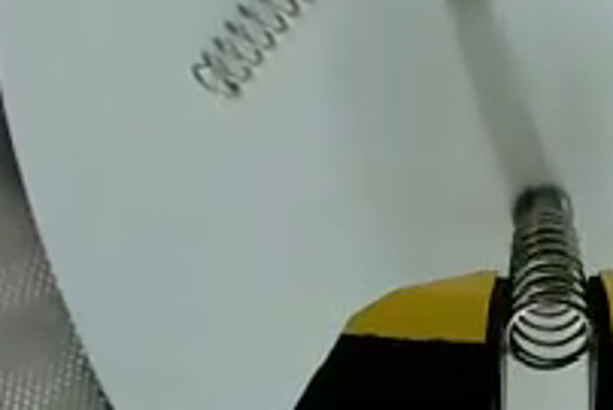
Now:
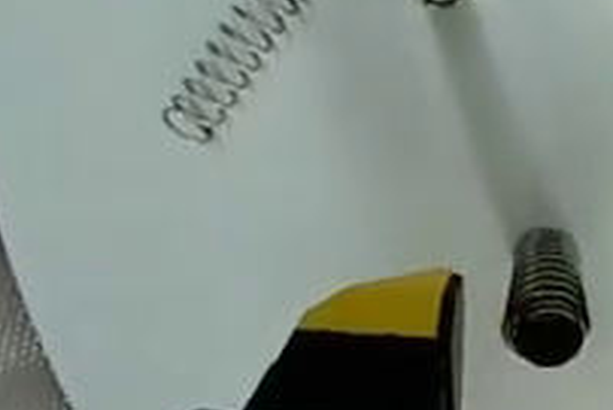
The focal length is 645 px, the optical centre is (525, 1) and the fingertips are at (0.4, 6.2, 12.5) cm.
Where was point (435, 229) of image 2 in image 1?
[442, 190]
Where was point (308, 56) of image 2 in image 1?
[329, 20]
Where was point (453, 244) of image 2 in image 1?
[459, 202]
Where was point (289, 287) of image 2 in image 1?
[303, 237]
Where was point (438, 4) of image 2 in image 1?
out of view
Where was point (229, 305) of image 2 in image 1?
[243, 252]
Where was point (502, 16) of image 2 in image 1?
out of view
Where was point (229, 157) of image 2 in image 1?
[250, 112]
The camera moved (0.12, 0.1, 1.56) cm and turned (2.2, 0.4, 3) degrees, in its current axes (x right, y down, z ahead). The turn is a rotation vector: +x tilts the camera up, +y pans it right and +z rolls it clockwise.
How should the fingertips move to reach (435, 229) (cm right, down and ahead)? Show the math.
Match in image 1: (442, 190)
Lens distortion: too large to triangulate
Estimated depth ≈ 16.3 cm
Right of the camera ≈ -2.4 cm
Down from the camera ≈ 6.1 cm
Offset = (right, down, depth) − fingertips = (-2.4, 6.1, 16.3) − (0.4, 6.2, 12.5) = (-2.8, -0.1, 3.8) cm
Is that point where the fingertips would close? no
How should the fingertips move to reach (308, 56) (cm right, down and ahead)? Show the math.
Match in image 1: (329, 20)
Lens distortion: too large to triangulate
Estimated depth ≈ 17.1 cm
Right of the camera ≈ -6.0 cm
Down from the camera ≈ 1.5 cm
Offset = (right, down, depth) − fingertips = (-6.0, 1.5, 17.1) − (0.4, 6.2, 12.5) = (-6.4, -4.7, 4.6) cm
Is that point where the fingertips would close? no
